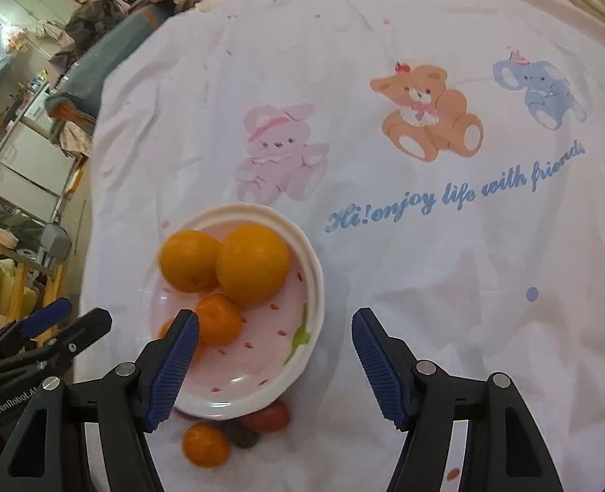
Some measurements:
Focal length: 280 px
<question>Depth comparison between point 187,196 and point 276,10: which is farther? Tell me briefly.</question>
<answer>Point 276,10, I'd say.</answer>
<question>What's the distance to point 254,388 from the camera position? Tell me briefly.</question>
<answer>It's 19.8 cm away.</answer>
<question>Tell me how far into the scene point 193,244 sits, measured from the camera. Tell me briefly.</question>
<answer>Close to 22.8 cm.</answer>
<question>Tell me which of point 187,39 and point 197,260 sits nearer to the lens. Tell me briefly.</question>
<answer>Point 197,260 is the nearer one.</answer>
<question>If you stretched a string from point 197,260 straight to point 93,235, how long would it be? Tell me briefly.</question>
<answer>21.7 cm</answer>
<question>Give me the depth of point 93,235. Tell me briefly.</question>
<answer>Around 30.8 cm.</answer>
